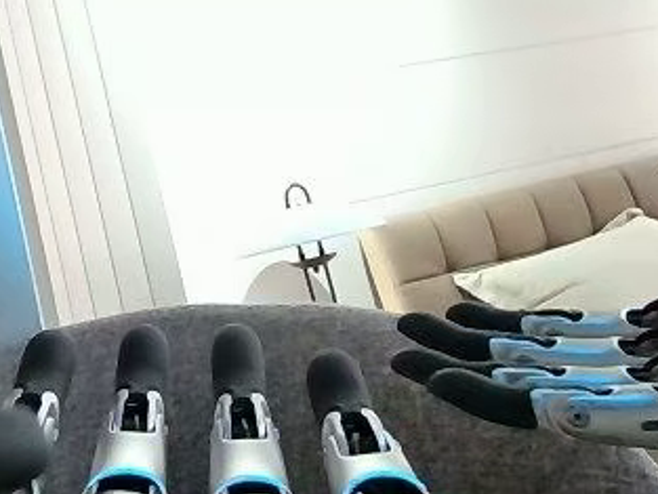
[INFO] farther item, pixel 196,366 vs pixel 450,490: pixel 196,366
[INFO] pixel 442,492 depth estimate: 63.5 cm
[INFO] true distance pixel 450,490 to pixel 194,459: 26.4 cm
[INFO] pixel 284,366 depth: 76.0 cm
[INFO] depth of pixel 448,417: 64.5 cm
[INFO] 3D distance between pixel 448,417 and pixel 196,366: 28.5 cm
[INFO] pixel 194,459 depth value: 72.6 cm
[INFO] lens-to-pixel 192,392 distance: 75.9 cm
